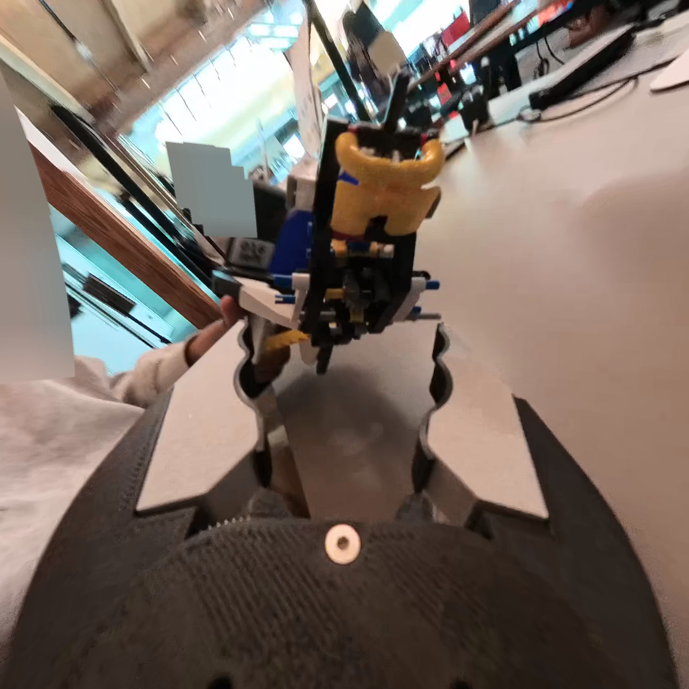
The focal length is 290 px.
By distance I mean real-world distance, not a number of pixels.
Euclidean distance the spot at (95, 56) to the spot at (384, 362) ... 6.48 m.
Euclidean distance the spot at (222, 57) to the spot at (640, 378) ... 7.22 m.
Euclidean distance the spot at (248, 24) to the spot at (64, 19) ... 2.67 m.
